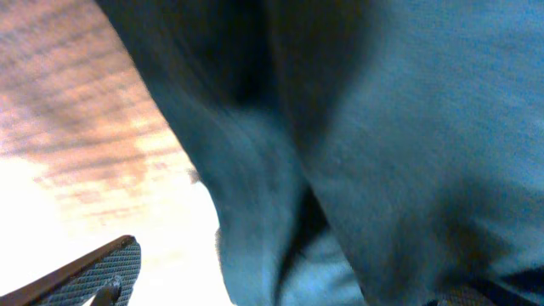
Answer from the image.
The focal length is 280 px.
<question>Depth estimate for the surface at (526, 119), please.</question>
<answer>9.6 centimeters</answer>
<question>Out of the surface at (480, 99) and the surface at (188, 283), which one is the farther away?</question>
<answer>the surface at (188, 283)</answer>
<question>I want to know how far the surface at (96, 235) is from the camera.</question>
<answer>12.3 centimeters</answer>
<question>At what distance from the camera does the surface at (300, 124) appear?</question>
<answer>9.7 centimeters</answer>
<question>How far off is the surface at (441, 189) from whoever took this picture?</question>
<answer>11.1 centimeters</answer>
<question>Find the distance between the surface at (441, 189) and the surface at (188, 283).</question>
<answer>13.6 centimeters</answer>
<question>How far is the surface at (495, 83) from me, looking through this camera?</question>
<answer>9.2 centimeters</answer>
